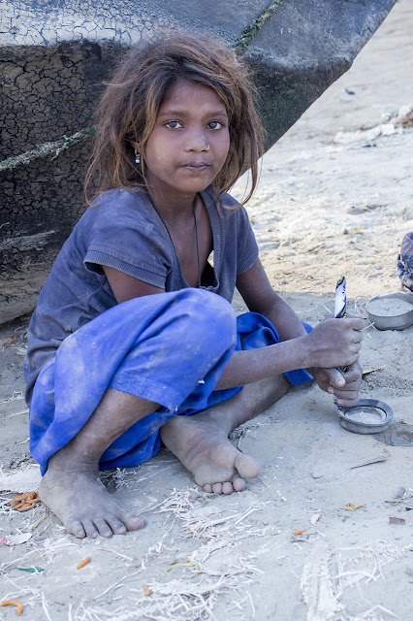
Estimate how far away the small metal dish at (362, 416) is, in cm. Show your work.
Edges: (339, 416), (393, 416)
Physical span ≈ 17.0 cm
Span in the image = 393 - 339 = 54 px
Focal length ≈ 680 px
Depth = focal length × physical span / span in the image = 680 × 17.0 / 54 = 214.1 cm
